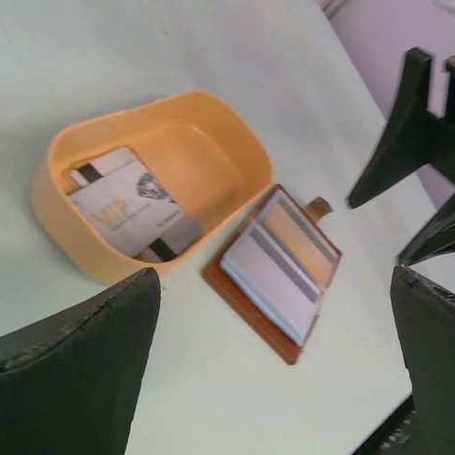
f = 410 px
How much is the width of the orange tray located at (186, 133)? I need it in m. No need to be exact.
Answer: 0.11 metres.
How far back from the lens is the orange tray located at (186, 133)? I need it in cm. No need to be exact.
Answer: 36 centimetres.
